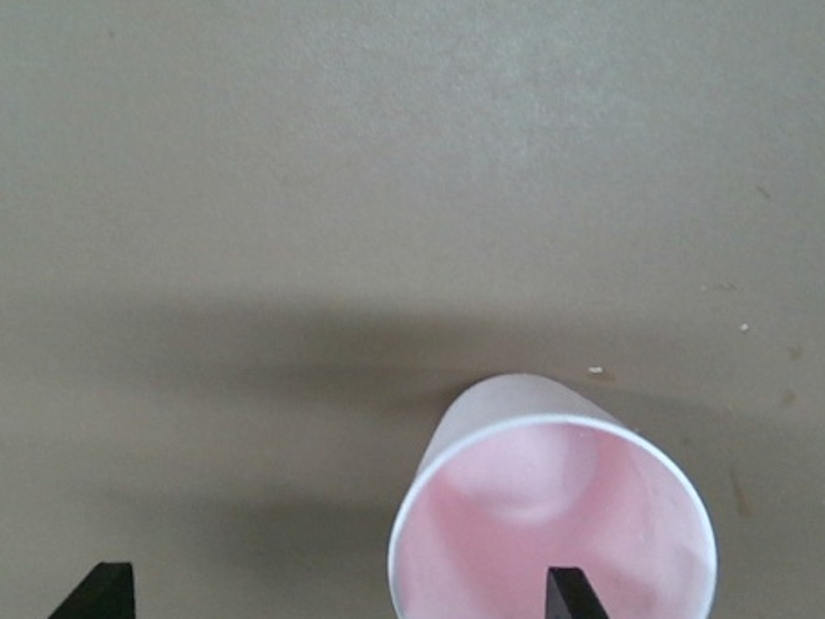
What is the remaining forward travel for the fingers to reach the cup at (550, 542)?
6.7 centimeters

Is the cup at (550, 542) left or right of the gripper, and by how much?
right by 6.4 centimeters

